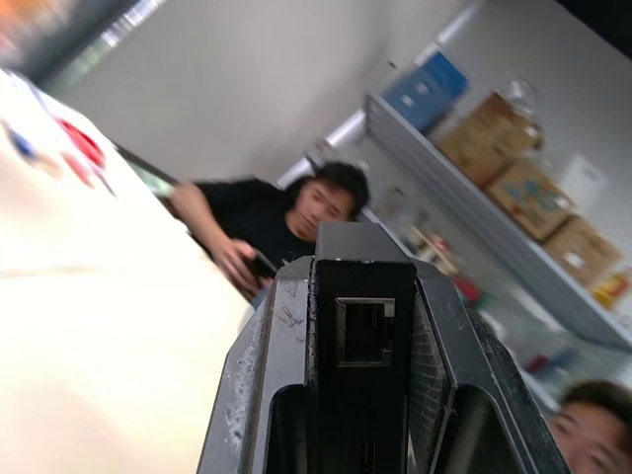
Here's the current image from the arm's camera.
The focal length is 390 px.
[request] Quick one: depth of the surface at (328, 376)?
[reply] 7.4 cm
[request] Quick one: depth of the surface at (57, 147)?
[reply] 44.7 cm
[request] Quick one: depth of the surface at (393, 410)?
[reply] 7.7 cm
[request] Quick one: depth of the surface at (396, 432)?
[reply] 7.8 cm
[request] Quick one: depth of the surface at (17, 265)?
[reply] 27.6 cm
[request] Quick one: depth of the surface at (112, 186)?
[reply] 55.6 cm
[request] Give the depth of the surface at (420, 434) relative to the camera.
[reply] 7.1 cm
